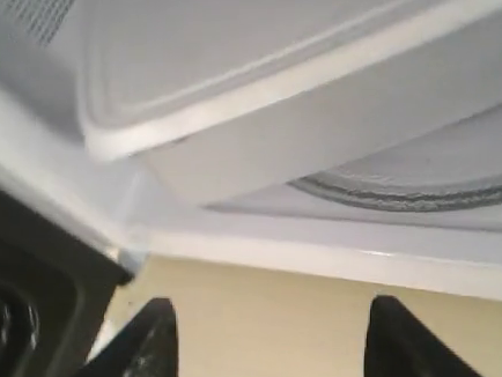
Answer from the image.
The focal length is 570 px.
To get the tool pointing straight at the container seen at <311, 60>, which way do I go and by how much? 1 cm right, 4 cm up
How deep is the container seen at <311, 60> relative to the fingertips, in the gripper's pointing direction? Approximately 9 cm
